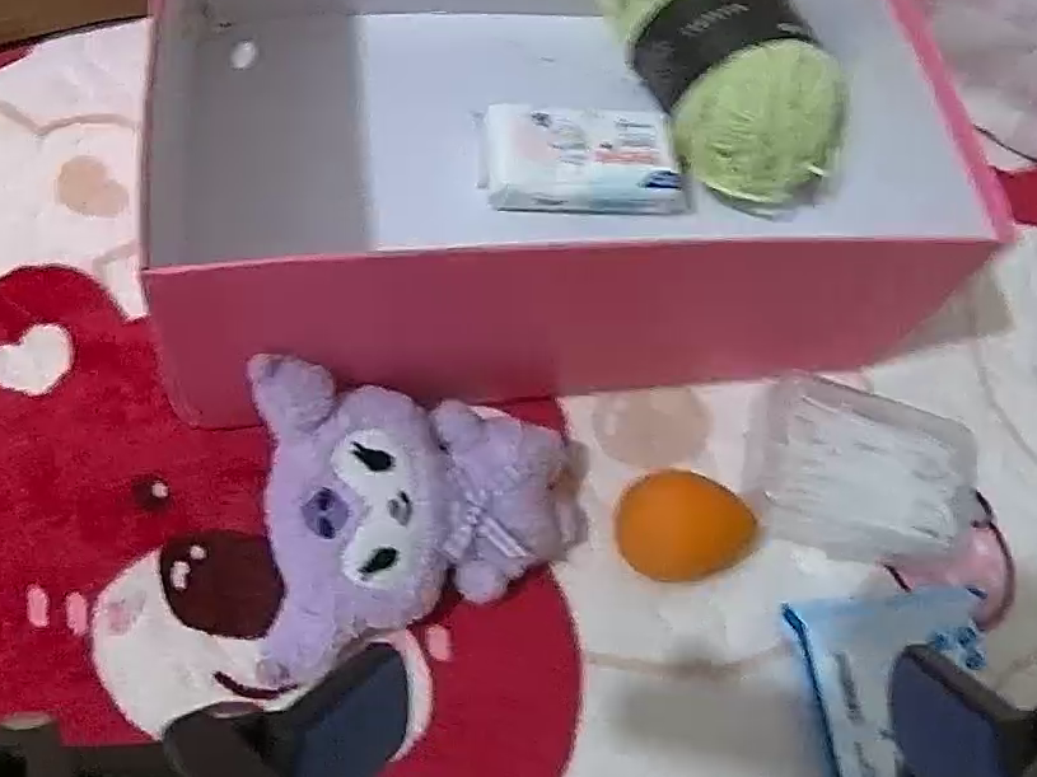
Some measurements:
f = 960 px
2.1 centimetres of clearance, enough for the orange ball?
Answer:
no
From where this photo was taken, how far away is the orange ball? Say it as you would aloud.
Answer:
thirty-three centimetres
